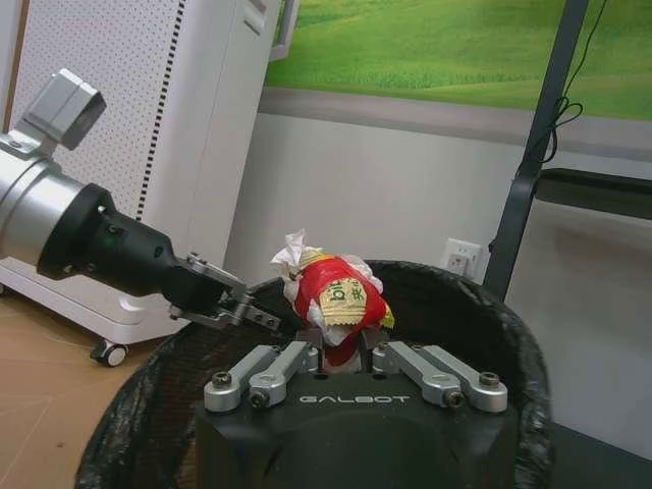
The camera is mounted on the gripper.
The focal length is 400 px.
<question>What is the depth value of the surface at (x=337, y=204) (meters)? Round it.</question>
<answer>Roughly 1.16m.</answer>
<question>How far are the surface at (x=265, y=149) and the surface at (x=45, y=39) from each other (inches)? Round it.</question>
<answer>Around 24in, point to point.</answer>
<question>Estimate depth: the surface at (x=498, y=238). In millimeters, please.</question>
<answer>Maybe 736mm.</answer>
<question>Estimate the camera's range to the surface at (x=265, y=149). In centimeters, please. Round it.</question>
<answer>Roughly 126cm.</answer>
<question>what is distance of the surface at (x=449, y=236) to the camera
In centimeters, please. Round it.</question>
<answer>Looks like 102cm.</answer>
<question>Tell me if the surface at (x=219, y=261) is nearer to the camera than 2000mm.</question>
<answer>yes</answer>
